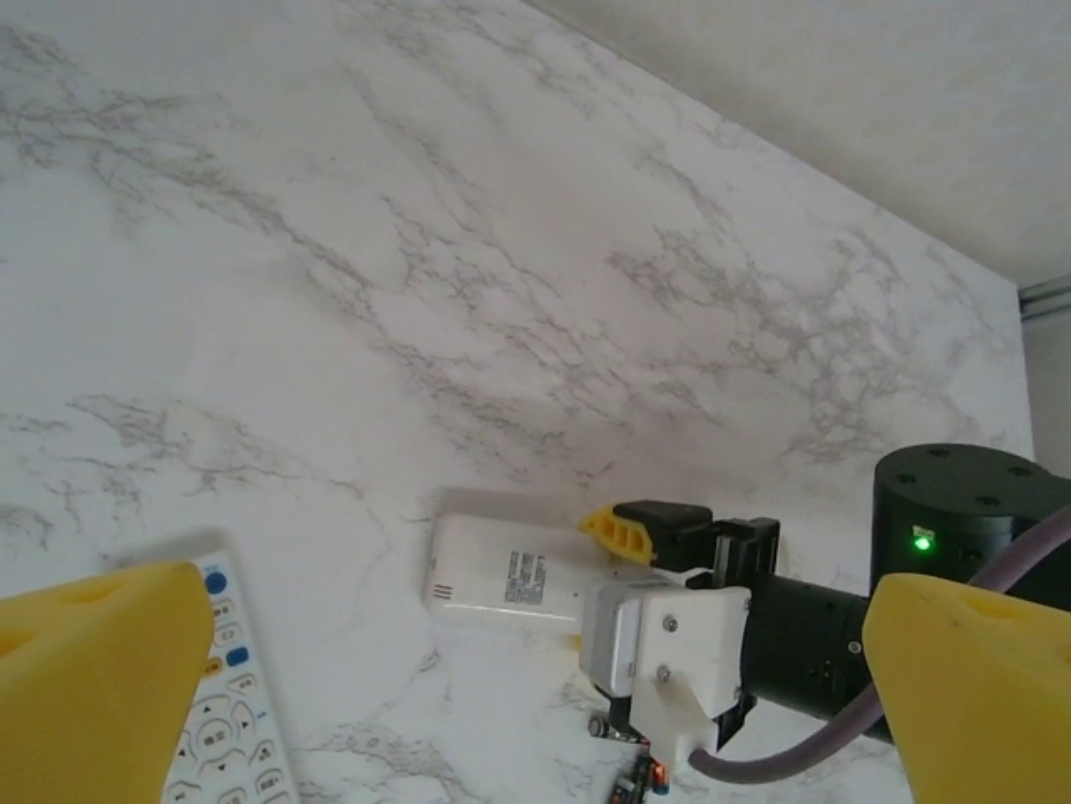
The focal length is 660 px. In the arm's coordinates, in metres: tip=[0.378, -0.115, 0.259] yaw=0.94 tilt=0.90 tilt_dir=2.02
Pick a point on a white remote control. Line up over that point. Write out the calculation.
White remote control: at (231, 752)
Going straight down, the gripper lands at: (267, 574)
Gap right in the image ~ -0.009 m
Gap up in the image ~ -0.070 m
Image right, in the arm's axes = (cos(yaw), sin(yaw)) = (cos(0.94), sin(0.94)) = (0.590, 0.808)
Image up, in the arm's axes = (-sin(yaw), cos(yaw)) = (-0.808, 0.590)
Move = gap right * image right + gap up * image up = -0.009 * (0.590, 0.808) + (-0.070) * (-0.808, 0.590) = (0.051, -0.049) m
New position = tip + move = (0.378, -0.115) + (0.051, -0.049) = (0.429, -0.164) m
Length of the move = sqrt(0.051**2 + (-0.049)**2) = 0.071 m
Lined up already (within 0.02 m)? 0.071 >= 0.02, so no
